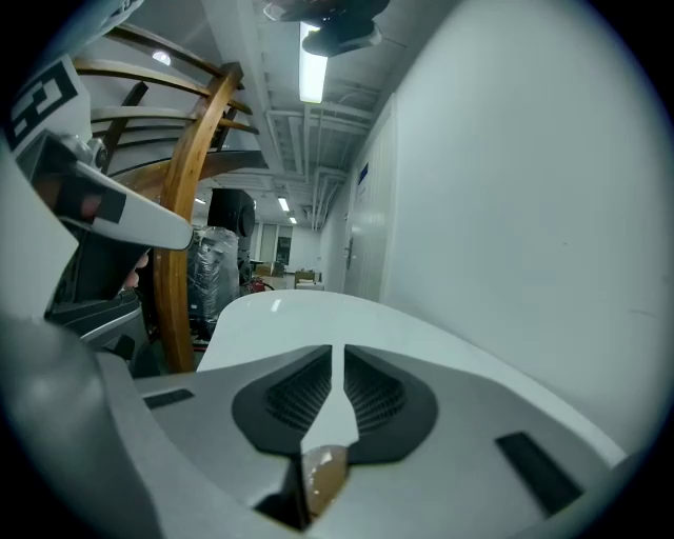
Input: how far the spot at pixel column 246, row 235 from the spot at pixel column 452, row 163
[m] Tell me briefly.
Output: Somewhere around 2.07m.
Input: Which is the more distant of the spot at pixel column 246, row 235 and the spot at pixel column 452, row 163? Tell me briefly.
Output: The spot at pixel column 246, row 235 is deeper.
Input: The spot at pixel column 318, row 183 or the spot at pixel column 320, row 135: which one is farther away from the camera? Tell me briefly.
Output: The spot at pixel column 318, row 183 lies farther out.
